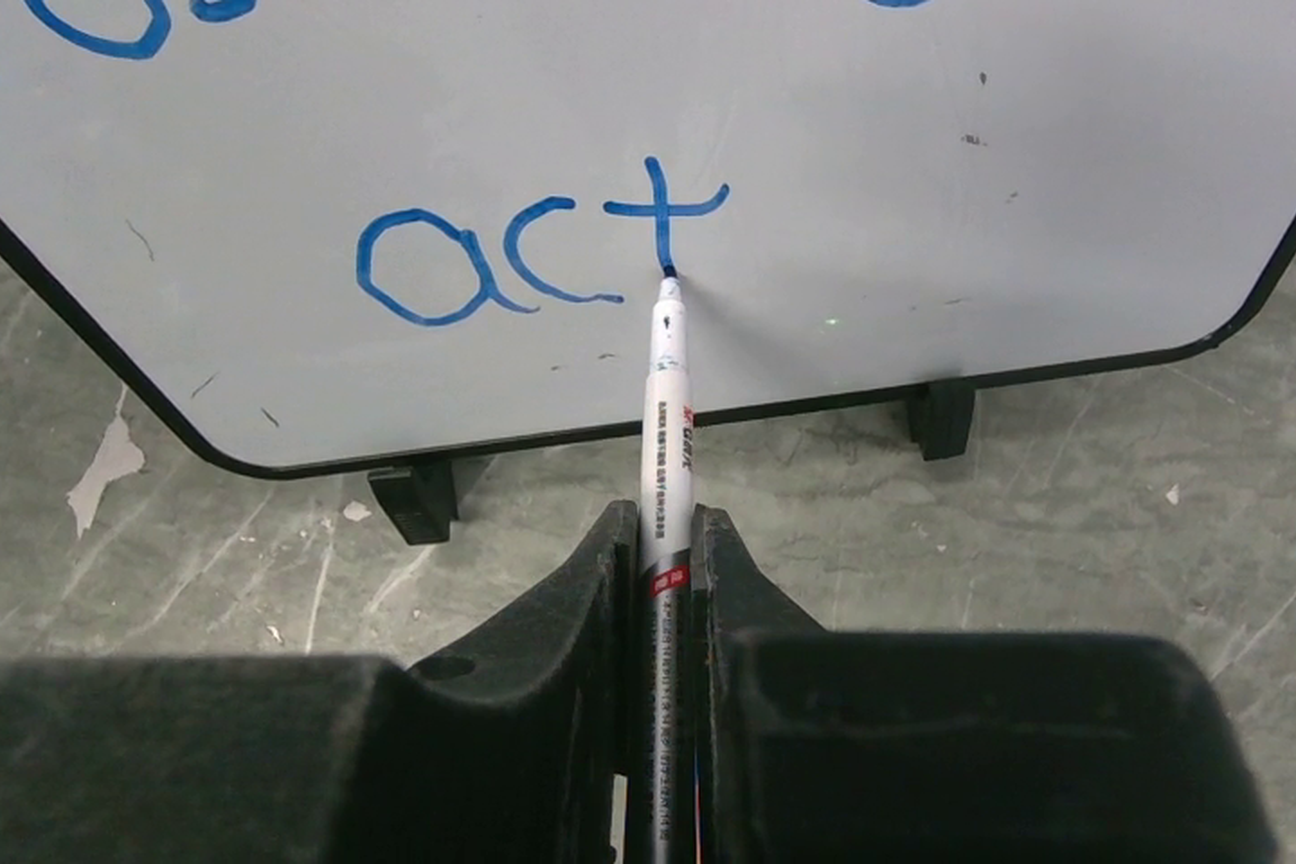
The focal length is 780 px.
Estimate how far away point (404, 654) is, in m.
0.248
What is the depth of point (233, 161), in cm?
15.2
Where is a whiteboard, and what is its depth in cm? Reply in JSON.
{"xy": [321, 188], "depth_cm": 15.8}
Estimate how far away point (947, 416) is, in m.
0.223
